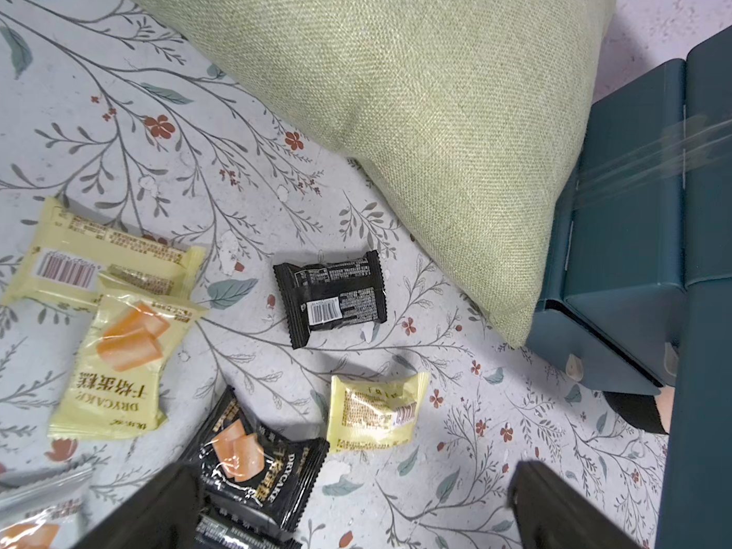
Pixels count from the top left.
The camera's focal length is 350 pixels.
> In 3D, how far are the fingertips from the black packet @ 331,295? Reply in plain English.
Roughly 15.7 cm.
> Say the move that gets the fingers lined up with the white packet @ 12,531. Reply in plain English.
15.6 cm to the left and 7.4 cm down, roughly.
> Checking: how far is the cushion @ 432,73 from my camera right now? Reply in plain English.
Roughly 18.1 cm from the viewpoint.
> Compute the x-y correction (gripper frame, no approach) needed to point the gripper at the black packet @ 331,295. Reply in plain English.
In gripper coordinates, pointing the fingers straight at the black packet @ 331,295 calls for a shift of 2.3 cm to the left and 3.0 cm down.
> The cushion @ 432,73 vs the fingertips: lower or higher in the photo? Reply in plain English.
In the photo, the cushion @ 432,73 appears higher than the fingertips.
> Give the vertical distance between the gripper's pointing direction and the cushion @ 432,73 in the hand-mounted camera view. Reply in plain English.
Just 9.7 cm up.
